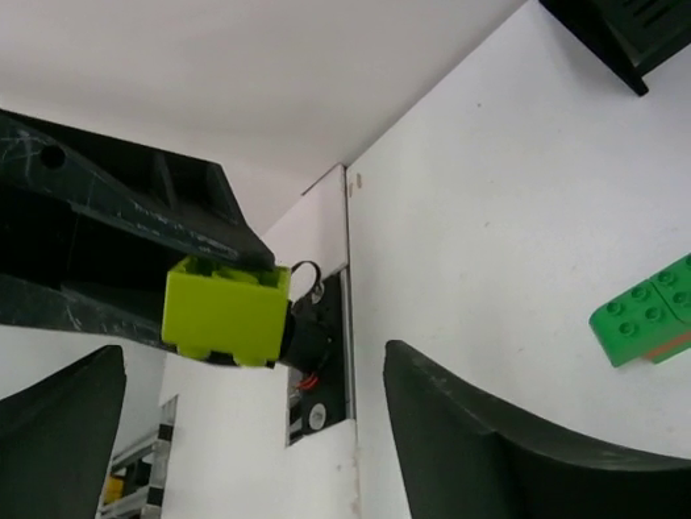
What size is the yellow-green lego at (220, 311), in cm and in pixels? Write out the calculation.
True span ≈ 3.3 cm
Opposite edges: (165, 305), (284, 319)
Apparent span = √((284 - 165)² + (319 - 305)²) = 120 px
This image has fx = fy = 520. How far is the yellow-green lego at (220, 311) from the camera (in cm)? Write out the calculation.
Depth = focal length × true span / apparent span = 520 × 3.3 / 120 = 14.3 cm
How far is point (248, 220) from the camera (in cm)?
89.7
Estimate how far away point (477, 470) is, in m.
0.083
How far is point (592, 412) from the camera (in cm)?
34.6
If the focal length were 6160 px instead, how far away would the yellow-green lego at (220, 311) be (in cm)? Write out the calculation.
Depth = focal length × true span / apparent span = 6160 × 3.3 / 120 = 169.4 cm
